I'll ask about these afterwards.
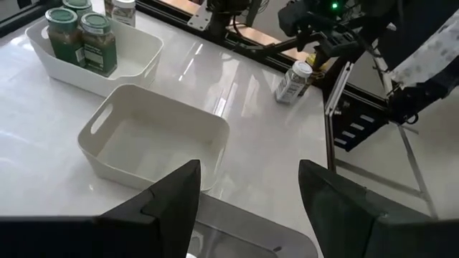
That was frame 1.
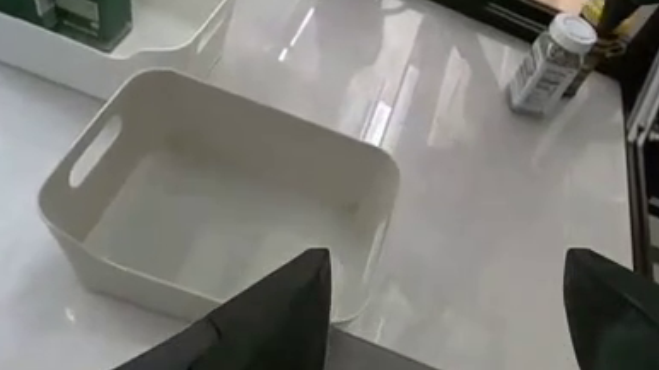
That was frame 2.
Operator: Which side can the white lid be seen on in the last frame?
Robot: right
